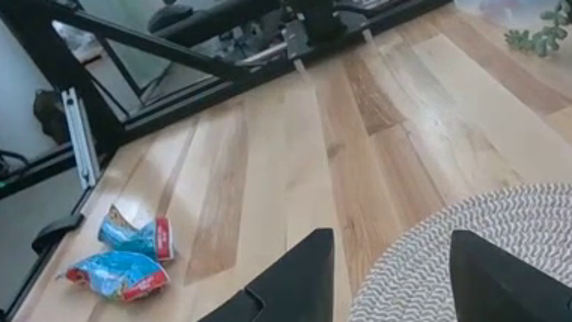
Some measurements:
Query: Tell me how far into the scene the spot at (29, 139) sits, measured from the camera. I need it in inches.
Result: about 159.5 inches
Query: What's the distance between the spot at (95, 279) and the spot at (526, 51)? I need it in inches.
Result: about 17.6 inches
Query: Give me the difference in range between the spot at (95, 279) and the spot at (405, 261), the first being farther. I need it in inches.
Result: about 5.7 inches
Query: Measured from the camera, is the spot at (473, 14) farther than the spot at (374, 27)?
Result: nope
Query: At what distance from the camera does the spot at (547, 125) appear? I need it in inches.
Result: about 13.6 inches
